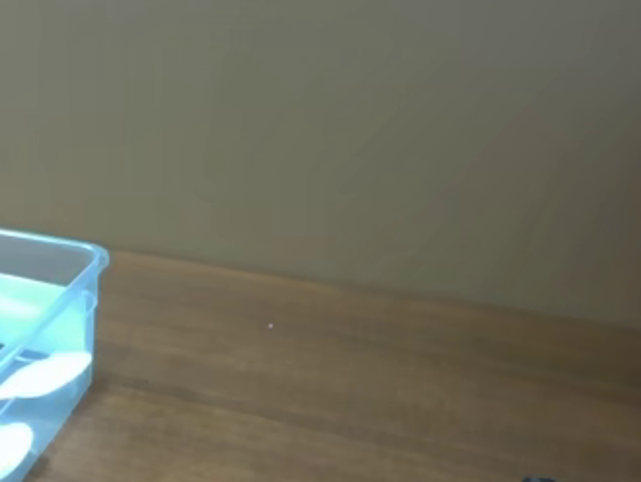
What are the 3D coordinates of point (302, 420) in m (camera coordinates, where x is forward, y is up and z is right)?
(0.424, -0.121, -0.013)

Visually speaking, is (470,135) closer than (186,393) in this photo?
No

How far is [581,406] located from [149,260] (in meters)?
0.40

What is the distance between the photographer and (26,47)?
571mm

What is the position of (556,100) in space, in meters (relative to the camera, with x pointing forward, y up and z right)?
(0.564, 0.114, 0.188)

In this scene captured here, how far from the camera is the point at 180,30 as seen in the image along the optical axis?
55.8 centimetres

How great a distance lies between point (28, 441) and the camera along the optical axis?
1.121ft

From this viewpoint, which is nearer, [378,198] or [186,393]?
[186,393]

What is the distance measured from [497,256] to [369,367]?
187 millimetres

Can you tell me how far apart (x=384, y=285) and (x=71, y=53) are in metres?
0.37

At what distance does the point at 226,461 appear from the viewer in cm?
37.3

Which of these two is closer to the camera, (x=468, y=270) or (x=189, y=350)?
(x=189, y=350)

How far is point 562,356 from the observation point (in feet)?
1.87

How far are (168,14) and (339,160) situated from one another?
20.1cm

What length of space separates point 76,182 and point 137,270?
0.11m

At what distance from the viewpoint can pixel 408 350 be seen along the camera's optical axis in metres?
0.54

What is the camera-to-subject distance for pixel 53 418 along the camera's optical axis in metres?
0.37

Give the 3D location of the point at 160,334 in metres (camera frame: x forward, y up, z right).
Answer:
(0.496, -0.076, -0.129)

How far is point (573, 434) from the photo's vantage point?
46.5 centimetres

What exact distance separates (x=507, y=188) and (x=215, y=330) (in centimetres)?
28.5

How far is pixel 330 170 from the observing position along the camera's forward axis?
0.60m

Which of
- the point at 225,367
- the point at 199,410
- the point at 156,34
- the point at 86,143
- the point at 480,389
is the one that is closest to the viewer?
the point at 199,410

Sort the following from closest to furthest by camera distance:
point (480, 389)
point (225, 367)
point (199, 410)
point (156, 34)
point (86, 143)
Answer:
point (199, 410) < point (225, 367) < point (480, 389) < point (156, 34) < point (86, 143)
